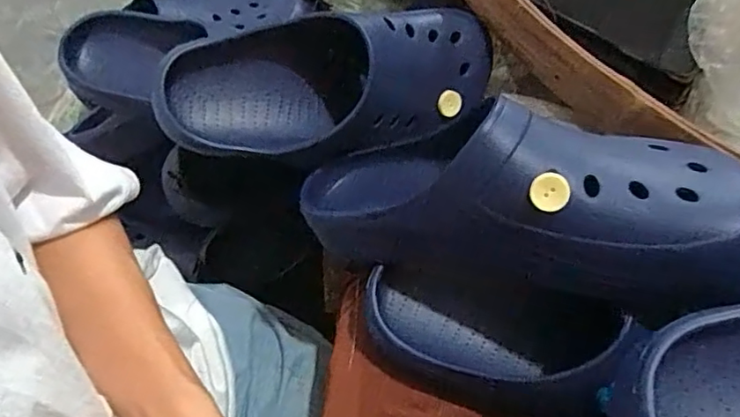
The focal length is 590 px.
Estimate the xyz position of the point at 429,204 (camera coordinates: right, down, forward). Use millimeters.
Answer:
(36, -3, 352)

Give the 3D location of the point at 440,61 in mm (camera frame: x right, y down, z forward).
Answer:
(56, -116, 456)

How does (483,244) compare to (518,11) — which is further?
(518,11)

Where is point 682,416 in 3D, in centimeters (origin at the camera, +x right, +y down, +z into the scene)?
(12.8, 8.5, 23.6)

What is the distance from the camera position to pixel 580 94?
1.388 feet

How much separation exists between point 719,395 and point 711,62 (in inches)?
11.40

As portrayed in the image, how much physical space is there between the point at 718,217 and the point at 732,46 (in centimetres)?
19.3

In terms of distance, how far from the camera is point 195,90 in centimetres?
41.6

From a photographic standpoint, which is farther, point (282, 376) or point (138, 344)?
point (282, 376)

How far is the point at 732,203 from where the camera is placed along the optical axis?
0.292 meters

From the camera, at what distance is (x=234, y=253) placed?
62.4 cm

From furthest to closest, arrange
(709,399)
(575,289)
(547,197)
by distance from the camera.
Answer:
(575,289) > (547,197) > (709,399)

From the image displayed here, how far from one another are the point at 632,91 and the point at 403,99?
6.42 inches

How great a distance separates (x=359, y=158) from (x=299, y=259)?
0.212 m

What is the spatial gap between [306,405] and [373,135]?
0.772 ft

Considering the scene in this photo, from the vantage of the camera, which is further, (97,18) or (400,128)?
(97,18)

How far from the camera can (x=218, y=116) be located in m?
0.424

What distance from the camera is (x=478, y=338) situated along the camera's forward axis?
415mm

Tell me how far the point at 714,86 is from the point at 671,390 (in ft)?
0.996

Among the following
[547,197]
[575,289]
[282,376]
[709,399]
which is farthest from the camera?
[282,376]

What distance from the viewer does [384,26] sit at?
42.1cm

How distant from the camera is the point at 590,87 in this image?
409 mm

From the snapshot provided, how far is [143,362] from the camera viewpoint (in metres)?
0.327
